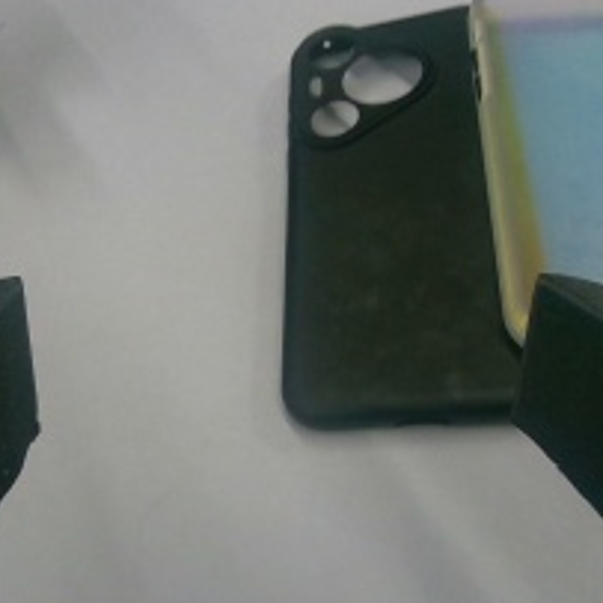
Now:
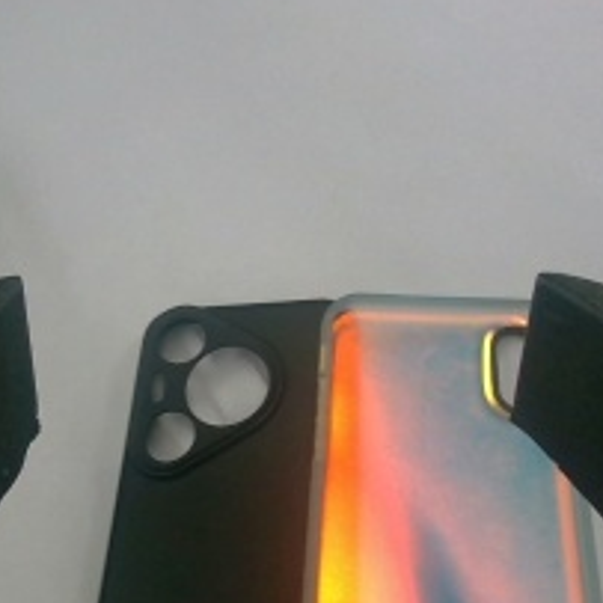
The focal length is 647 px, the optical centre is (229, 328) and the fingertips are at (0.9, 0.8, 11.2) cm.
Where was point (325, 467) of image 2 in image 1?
[486, 117]
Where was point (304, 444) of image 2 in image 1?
[463, 106]
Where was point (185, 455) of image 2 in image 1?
[351, 128]
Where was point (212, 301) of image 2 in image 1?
[355, 22]
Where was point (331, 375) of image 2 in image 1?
[480, 52]
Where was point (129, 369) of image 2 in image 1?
[278, 91]
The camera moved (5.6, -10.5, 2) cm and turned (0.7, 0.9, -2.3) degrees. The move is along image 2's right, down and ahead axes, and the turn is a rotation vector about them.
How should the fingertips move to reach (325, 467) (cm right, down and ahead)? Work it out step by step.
Match in image 1: (486, 117)
Lens distortion: small
With the camera's turn undone = (486, 117) rotated by (-0.7, -0.9, 2.3) degrees = (481, 137)
Disparity in y = 137 − 467 = -330 px
Pixels from centre = 137 − 328 = -191 px
Depth = (focal length × move down − pixels from centre × move ahead) / disparity = (647 × (-10.5) − (-191) × 2) / (-330) = (-6793.5 − (-382)) / (-330) = -6411.5 / (-330) = 19.4 cm
Right of the camera = (x − centre x) × depth / focal length = (325 − 229) × 19.4 / 647 = 2.9 cm
Down from the camera = (y − centre y) × depth / focal length = (467 − 328) × 19.4 / 647 = 4.2 cm
Offset = (right, down, depth) − fingertips = (2.9, 4.2, 19.4) − (0.9, 0.8, 11.2) = (2.0, 3.4, 8.2) cm
Between the fingers? no
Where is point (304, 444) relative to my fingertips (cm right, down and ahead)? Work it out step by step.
Match in image 1: (463, 106)
Lens distortion: small
With the camera's turn undone = (463, 106) rotated by (-0.7, -0.9, 2.3) degrees = (459, 125)
Disparity in y = 125 − 444 = -319 px
Pixels from centre = 125 − 328 = -203 px
Depth = (focal length × move down − pixels from centre × move ahead) / disparity = (647 × (-10.5) − (-203) × 2) / (-319) = (-6793.5 − (-406)) / (-319) = -6387.5 / (-319) = 20.0 cm
Right of the camera = (x − centre x) × depth / focal length = (304 − 229) × 20.0 / 647 = 2.3 cm
Down from the camera = (y − centre y) × depth / focal length = (444 − 328) × 20.0 / 647 = 3.6 cm
Offset = (right, down, depth) − fingertips = (2.3, 3.6, 20.0) − (0.9, 0.8, 11.2) = (1.4, 2.8, 8.8) cm
Between the fingers? no
